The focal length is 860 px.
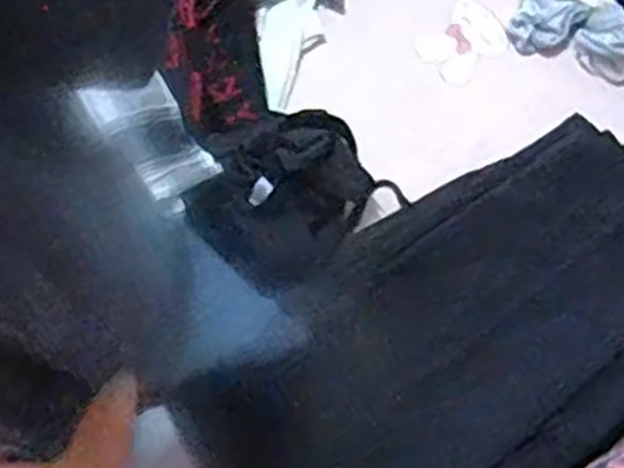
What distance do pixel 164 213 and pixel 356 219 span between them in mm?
205

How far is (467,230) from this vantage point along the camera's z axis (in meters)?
0.811

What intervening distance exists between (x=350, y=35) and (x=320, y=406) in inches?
15.10

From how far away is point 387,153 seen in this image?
855mm

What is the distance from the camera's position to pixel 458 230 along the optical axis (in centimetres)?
81.1

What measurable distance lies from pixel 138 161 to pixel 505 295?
0.354 meters

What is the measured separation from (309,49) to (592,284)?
362mm

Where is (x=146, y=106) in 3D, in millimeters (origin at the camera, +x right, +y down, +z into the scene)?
(-134, -104, 691)

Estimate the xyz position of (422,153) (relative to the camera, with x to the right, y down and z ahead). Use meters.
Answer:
(0.111, -0.081, 0.854)

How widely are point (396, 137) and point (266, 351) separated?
0.266 m

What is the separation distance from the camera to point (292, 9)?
0.875 m

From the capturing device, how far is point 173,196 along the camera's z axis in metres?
0.691

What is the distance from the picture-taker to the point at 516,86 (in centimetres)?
87.4

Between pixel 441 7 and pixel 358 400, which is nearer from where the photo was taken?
pixel 358 400

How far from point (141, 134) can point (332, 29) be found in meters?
0.295

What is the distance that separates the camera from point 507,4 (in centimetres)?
89.2

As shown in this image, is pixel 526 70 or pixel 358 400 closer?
pixel 358 400

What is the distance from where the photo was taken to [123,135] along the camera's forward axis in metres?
0.670

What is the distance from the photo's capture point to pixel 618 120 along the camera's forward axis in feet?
2.800

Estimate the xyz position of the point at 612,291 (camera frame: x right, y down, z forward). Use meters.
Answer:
(0.270, 0.051, 0.775)

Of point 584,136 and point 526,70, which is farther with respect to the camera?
point 526,70
